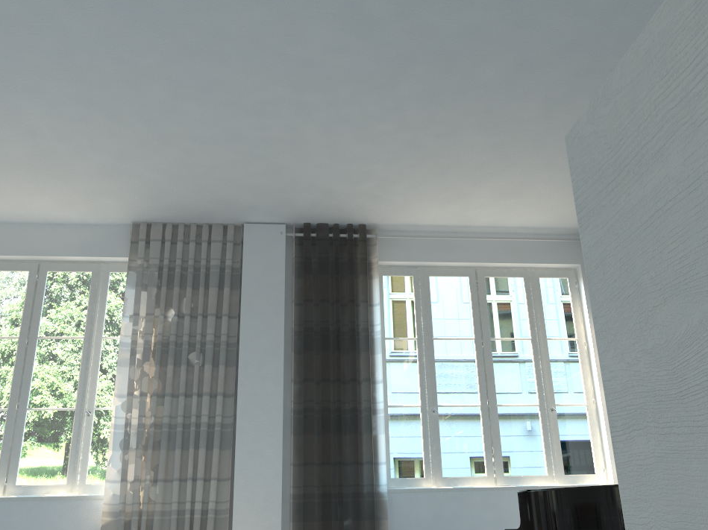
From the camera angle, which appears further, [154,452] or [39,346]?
[39,346]

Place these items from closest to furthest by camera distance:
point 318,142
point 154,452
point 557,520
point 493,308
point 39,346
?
point 557,520 → point 318,142 → point 154,452 → point 39,346 → point 493,308

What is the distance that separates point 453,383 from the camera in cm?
585

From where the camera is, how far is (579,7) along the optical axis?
3.55m

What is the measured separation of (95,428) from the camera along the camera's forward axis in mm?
5419

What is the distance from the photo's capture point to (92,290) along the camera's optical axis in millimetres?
5830

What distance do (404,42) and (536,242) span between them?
3.11 meters

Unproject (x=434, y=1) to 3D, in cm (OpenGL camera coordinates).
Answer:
(42, 138, -349)

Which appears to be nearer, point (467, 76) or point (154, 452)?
point (467, 76)

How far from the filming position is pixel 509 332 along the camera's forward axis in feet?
19.9

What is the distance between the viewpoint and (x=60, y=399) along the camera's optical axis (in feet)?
18.0

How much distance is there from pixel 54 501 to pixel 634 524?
5.52 meters

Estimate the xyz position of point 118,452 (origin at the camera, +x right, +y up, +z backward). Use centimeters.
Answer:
(-186, -148, -521)

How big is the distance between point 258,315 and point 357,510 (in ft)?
5.88

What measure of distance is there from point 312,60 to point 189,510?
3447 mm

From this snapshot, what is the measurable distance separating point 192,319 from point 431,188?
91.2 inches

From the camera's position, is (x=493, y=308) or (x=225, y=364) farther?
(x=493, y=308)

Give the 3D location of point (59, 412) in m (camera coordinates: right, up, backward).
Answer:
(-2.42, -1.22, -5.43)

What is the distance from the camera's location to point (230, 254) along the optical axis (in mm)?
5882

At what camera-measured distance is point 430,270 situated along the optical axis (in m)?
6.22

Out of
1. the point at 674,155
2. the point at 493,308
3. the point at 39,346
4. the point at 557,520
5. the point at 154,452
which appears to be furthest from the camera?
the point at 493,308

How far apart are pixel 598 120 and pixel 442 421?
5.43 metres

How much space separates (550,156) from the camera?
5.00 metres
